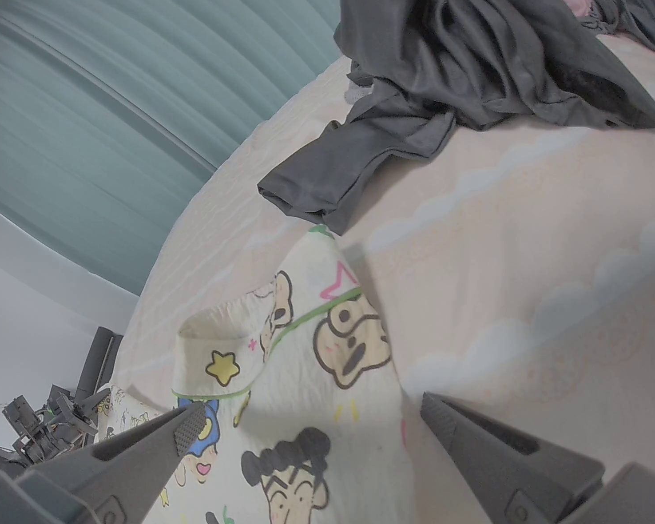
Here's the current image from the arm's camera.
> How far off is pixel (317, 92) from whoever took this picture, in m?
around 0.527 meters
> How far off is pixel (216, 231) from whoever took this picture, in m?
around 0.377 meters
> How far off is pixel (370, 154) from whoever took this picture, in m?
around 0.145 meters
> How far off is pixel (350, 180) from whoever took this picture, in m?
around 0.141 meters
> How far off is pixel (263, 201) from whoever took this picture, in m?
around 0.286 meters
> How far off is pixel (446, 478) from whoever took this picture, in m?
around 0.051 meters
